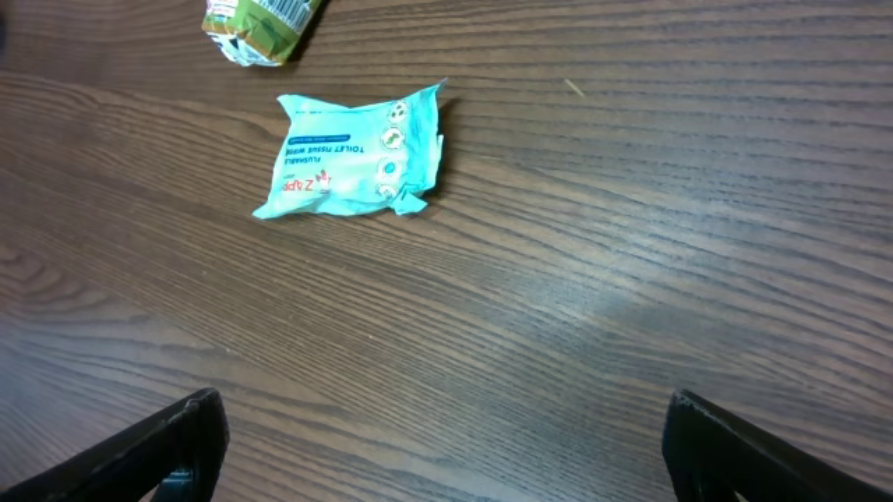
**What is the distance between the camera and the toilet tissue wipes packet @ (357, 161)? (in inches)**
About 9.9 inches.

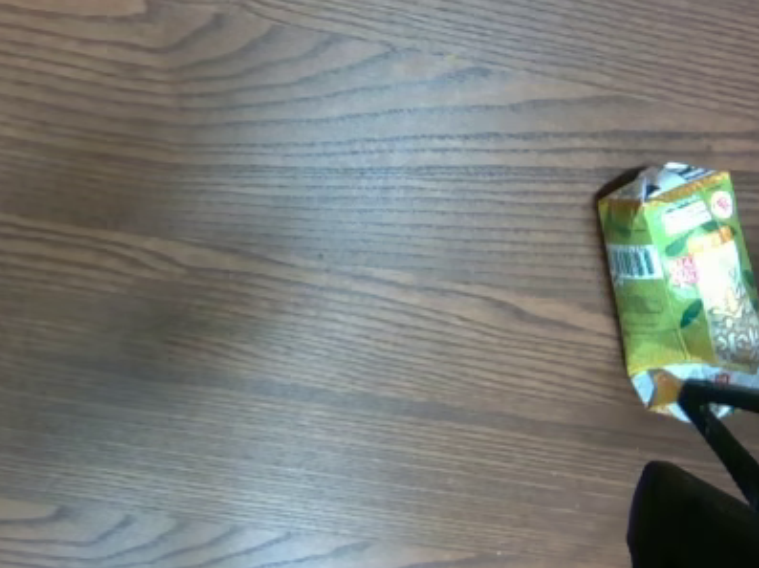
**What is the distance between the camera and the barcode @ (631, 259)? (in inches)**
About 13.1 inches.

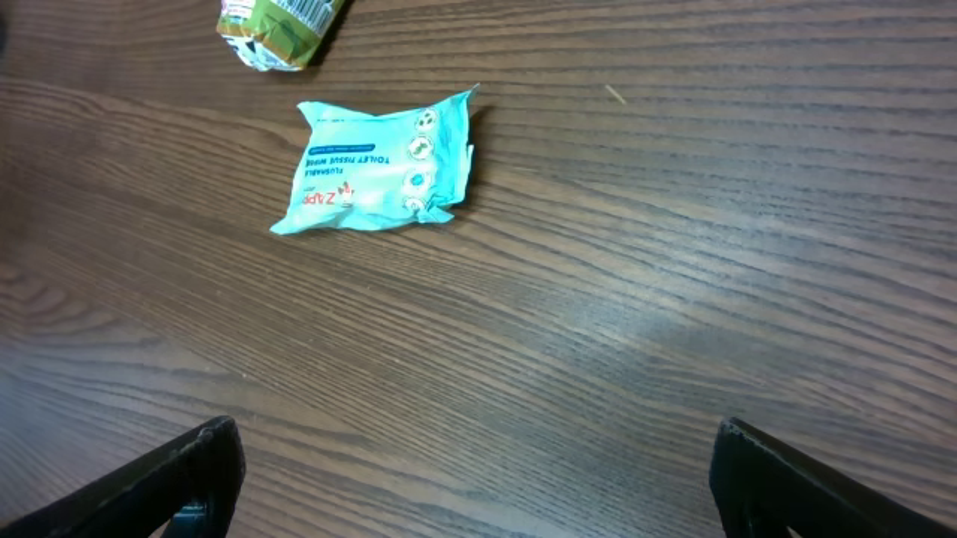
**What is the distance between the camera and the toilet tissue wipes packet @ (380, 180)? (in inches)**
About 9.9 inches.

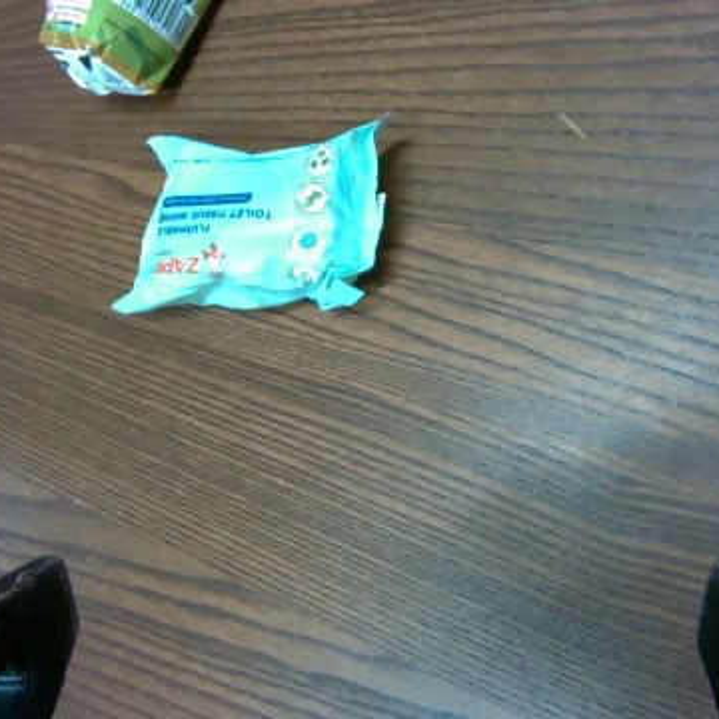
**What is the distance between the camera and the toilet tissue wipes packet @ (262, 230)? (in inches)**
About 9.9 inches.

